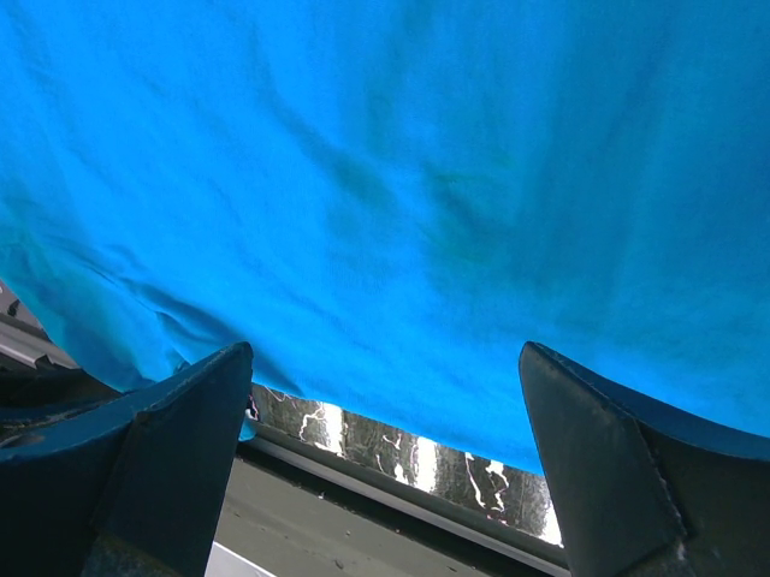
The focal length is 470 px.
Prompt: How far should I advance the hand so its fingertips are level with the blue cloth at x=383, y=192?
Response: 0.055 meters

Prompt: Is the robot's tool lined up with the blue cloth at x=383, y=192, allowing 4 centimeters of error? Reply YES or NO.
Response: YES

